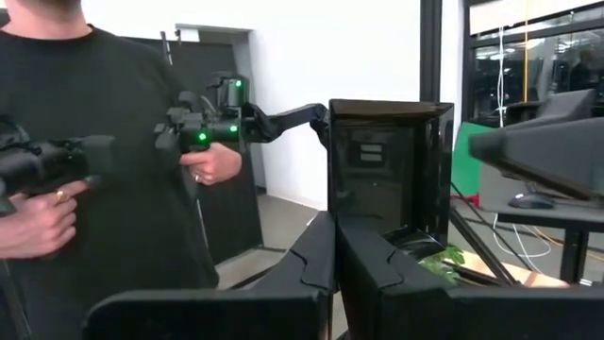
the point at (x=562, y=41) depth (from camera) = 296.8 centimeters
the square black plate at (x=387, y=170) depth (from camera) = 13.5 centimeters
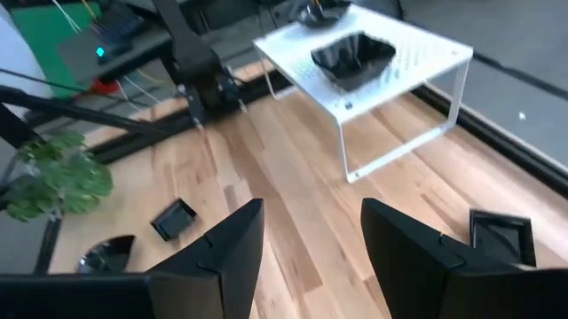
the point at (x=494, y=94) depth (from camera) = 172.5 centimeters
the plate at (x=501, y=232) depth (from camera) = 33.8 centimeters
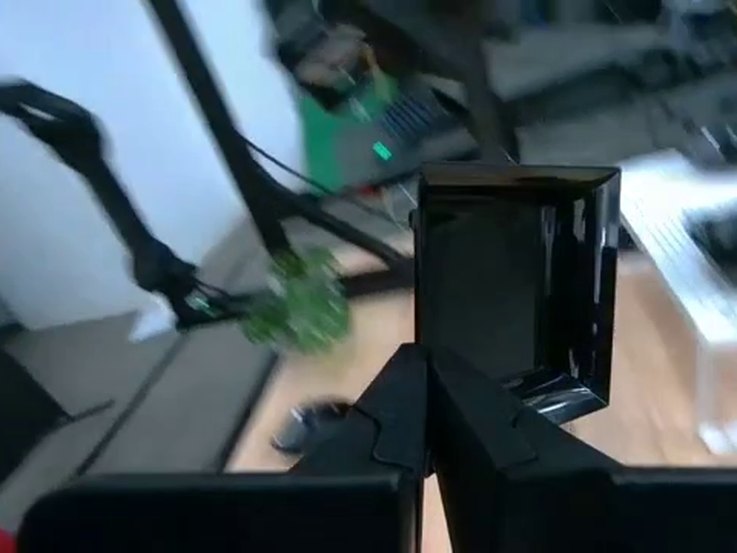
the square mini plate at (x=515, y=284) depth (from camera) = 13.4 centimeters
the point at (x=105, y=40) depth (from camera) = 276.9 centimeters
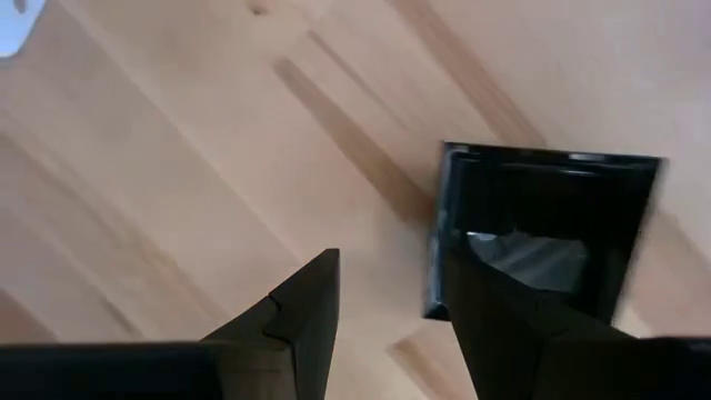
the square black plate at (x=544, y=239) depth (from camera) = 11.2 centimeters
the point at (x=497, y=363) depth (from camera) = 7.3 centimeters
